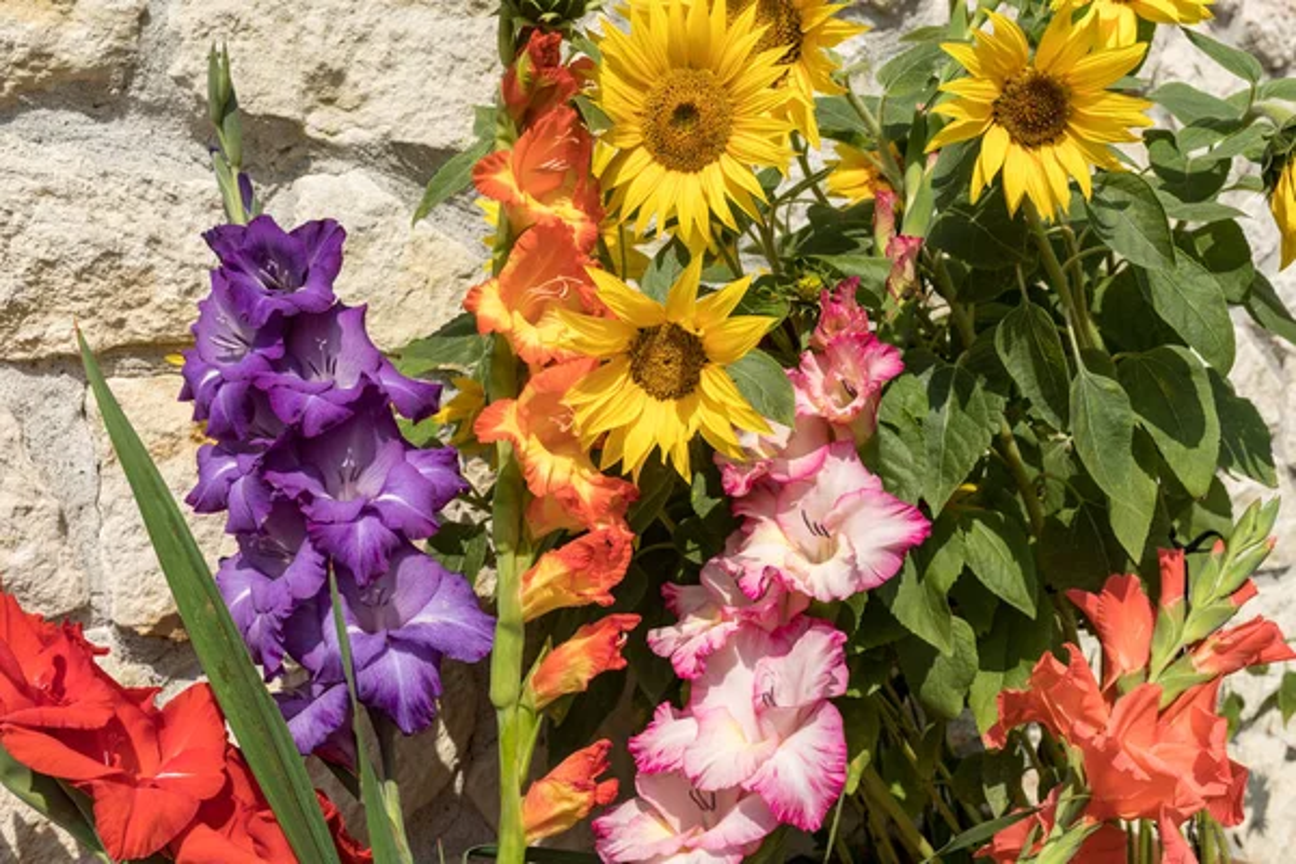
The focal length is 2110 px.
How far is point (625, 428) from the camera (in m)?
1.114
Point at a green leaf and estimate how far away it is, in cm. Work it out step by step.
Location: (1113, 456)
Endpoints: (1085, 370), (1141, 558)
Apparent span = sqrt((1141 - 1085)**2 + (558 - 370)**2) = 196 px
Actual span ~ 11.1 cm
Depth = focal length * actual span / apparent span = 2110 * 11.1 / 196 = 119.5 cm
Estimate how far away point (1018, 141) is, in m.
1.135
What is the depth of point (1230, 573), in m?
1.148
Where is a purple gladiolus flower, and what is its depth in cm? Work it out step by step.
Location: (396, 636)
Endpoints: (292, 653), (491, 618)
Apparent span = sqrt((491 - 292)**2 + (653 - 618)**2) = 202 px
Actual span ~ 10.9 cm
Depth = focal length * actual span / apparent span = 2110 * 10.9 / 202 = 113.9 cm
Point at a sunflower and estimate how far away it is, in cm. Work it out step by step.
Location: (1042, 109)
Endpoints: (932, 141), (1148, 102)
Apparent span = sqrt((1148 - 932)**2 + (141 - 102)**2) = 219 px
Actual span ~ 11.8 cm
Depth = focal length * actual span / apparent span = 2110 * 11.8 / 219 = 113.7 cm
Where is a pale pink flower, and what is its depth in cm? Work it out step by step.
Location: (761, 722)
Endpoints: (642, 772), (845, 672)
Apparent span = sqrt((845 - 642)**2 + (772 - 672)**2) = 226 px
Actual span ~ 12.3 cm
Depth = focal length * actual span / apparent span = 2110 * 12.3 / 226 = 114.8 cm
